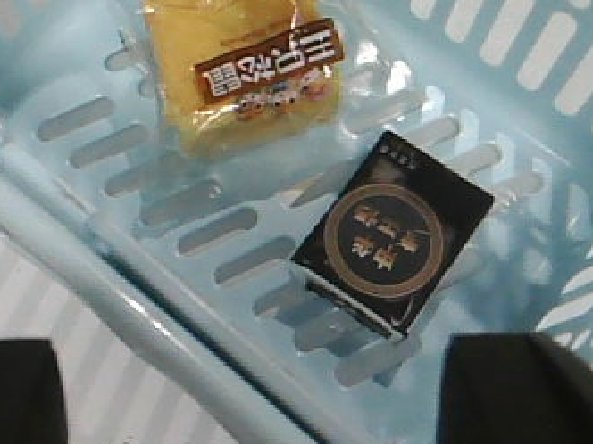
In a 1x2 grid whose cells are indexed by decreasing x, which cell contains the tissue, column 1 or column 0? Column 0.
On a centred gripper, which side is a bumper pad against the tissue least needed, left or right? Left.
